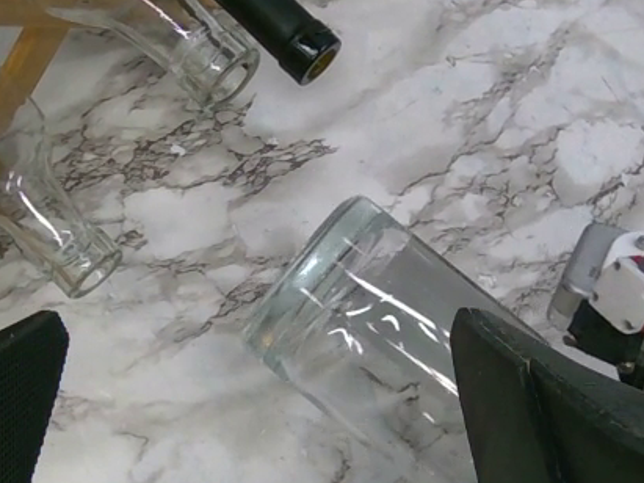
Depth of the spot at [605, 79] from the viewer? Use cm.
~46.0 cm
Depth of the spot at [135, 76] from the viewer? Use cm.
~39.3 cm
Depth of the spot at [442, 190] from the viewer? Use cm.
~40.9 cm
Depth of the spot at [28, 126] from the viewer? Use cm.
~30.1 cm
Depth of the spot at [547, 477] from the viewer? Use cm.
~10.0 cm
Depth of the spot at [524, 319] from the viewer? Use cm.
~39.4 cm
